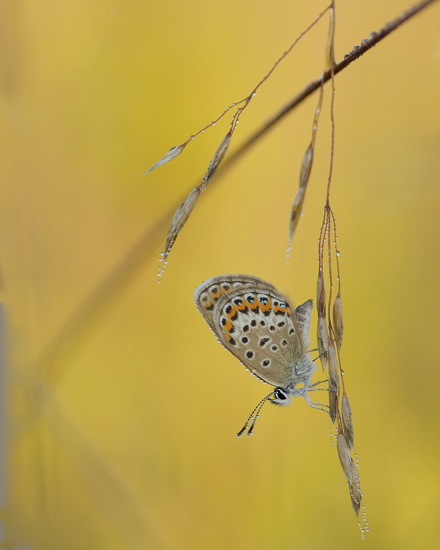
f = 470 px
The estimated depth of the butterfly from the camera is 4.9 cm.
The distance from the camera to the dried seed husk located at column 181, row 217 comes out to 4.3 cm.
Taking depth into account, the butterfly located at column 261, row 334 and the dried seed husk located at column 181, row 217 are 1.5 cm apart.
